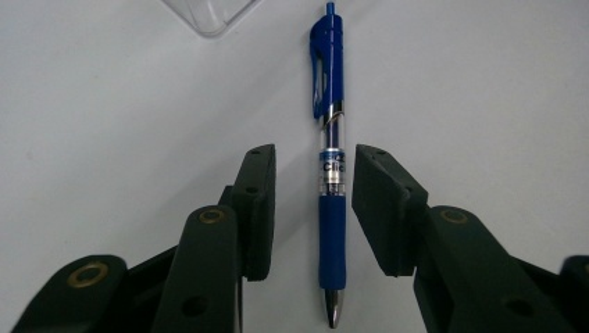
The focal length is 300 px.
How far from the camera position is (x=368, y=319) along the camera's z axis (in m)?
0.131

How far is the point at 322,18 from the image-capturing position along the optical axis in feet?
0.464

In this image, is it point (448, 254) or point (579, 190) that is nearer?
point (448, 254)

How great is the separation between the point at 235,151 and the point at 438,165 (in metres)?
0.095

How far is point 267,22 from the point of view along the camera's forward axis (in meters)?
0.150

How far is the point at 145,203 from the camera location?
0.135 meters

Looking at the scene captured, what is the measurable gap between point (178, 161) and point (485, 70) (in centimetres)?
15.7

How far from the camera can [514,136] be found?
145mm

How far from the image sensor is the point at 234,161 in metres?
0.139

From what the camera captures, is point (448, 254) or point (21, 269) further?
point (21, 269)

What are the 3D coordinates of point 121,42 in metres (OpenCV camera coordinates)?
(-0.085, -0.061, 0.146)

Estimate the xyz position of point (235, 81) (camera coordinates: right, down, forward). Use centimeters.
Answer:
(-2.9, -4.1, 14.5)

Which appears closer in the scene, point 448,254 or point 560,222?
point 448,254

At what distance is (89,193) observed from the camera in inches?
5.31

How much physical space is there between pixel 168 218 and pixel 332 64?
102 mm

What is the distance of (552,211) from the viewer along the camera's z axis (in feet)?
0.460

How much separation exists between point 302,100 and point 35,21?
0.136 metres

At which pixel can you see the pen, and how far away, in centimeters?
(331, 172), 13.1 centimeters
